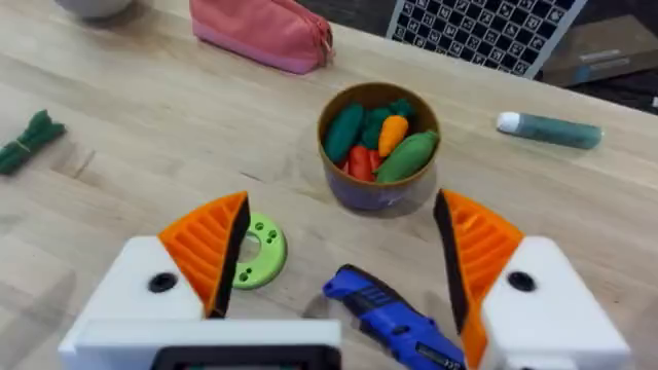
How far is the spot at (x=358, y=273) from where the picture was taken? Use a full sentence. In camera coordinates, the spot at (x=358, y=273) has a depth of 0.409 m.
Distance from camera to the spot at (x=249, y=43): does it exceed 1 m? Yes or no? No.
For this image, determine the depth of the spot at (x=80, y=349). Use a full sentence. The distance from the camera to the spot at (x=80, y=349) comes out to 0.099 m.
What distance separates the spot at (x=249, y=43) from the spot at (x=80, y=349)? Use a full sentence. The spot at (x=80, y=349) lies at a distance from the spot at (x=249, y=43) of about 0.545 m.
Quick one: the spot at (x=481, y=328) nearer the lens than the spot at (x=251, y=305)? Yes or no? Yes.
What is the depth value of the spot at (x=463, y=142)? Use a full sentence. In this image, the depth of the spot at (x=463, y=142) is roughly 0.533 m.
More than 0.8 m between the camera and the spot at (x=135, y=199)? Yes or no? No.
